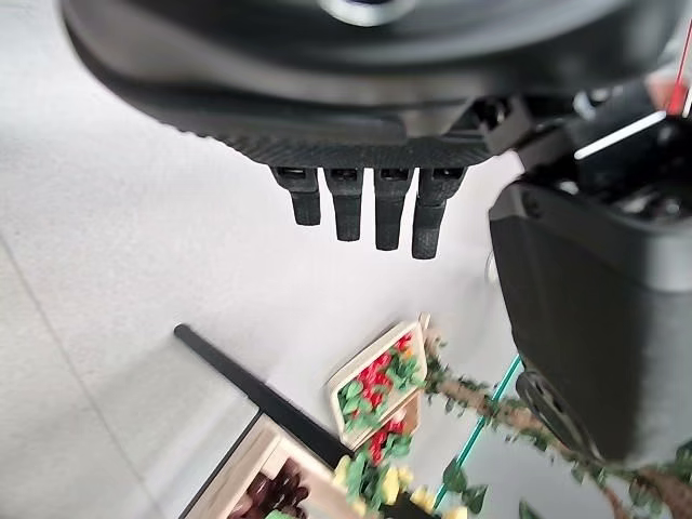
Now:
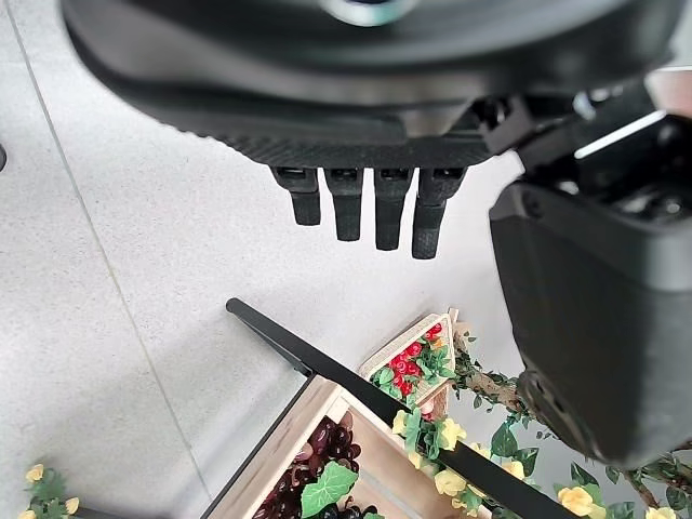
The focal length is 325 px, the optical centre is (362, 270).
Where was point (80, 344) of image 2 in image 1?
[8, 385]
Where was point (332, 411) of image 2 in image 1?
[269, 464]
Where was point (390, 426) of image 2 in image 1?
[333, 475]
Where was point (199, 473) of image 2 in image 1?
[155, 504]
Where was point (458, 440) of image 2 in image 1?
[401, 489]
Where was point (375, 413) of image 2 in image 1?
[321, 458]
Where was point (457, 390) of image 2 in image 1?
[430, 396]
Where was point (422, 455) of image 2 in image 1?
[365, 506]
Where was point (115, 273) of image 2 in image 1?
[42, 307]
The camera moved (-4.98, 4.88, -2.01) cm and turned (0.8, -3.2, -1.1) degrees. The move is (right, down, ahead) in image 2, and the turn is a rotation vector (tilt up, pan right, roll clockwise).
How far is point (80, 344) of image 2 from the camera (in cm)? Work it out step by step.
Match in image 1: (8, 385)
Lens distortion: too large to triangulate
Estimated depth ≈ 51.2 cm
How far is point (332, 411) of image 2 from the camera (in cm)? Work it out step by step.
Match in image 1: (269, 464)
Lens distortion: small
Corrected for the turn = (269, 464) rotated by (-0.8, 3.2, 1.1) degrees = (284, 466)
Disparity in y = 466 - 411 = 55 px
Pixels from centre = 466 - 270 = 196 px
Depth = (focal length · move down - pixels from centre · move ahead) / disparity = (325 · 4.88 - 196 · (-2.01)) / 55 = (1586 - (-393.96)) / 55 = 1979.96 / 55 = 36.0 cm
